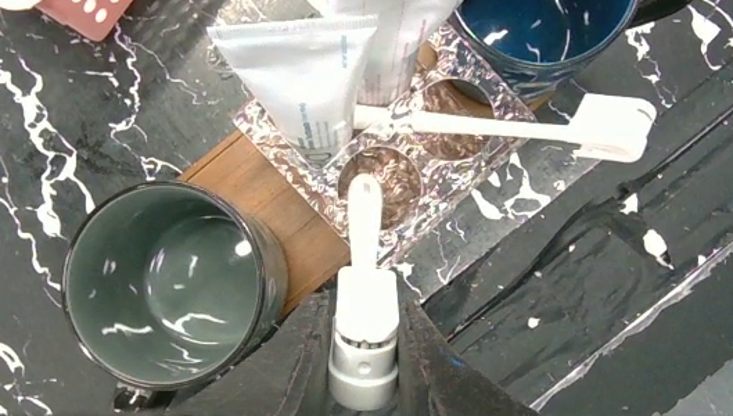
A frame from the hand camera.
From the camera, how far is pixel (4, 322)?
Around 14.6 in
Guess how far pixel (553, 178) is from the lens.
Around 14.7 in
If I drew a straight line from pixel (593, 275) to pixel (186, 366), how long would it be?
Around 9.8 in
